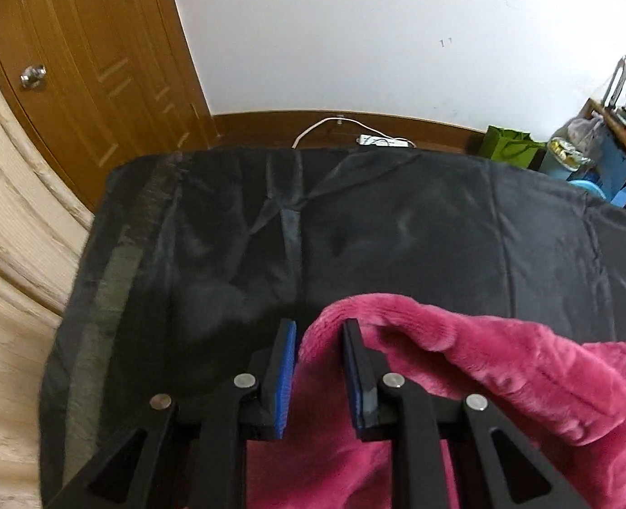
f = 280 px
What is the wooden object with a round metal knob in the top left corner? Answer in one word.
Door
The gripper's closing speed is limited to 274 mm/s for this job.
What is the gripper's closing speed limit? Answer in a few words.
274 mm/s
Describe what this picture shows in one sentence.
A two-jawed black gripper is positioned at a fuzzy pink cloth lying on a black sheet-covered surface, with a wooden door and a white wall behind.
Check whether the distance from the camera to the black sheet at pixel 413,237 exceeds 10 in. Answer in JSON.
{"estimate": false}
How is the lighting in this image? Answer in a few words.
Fairly bright and even
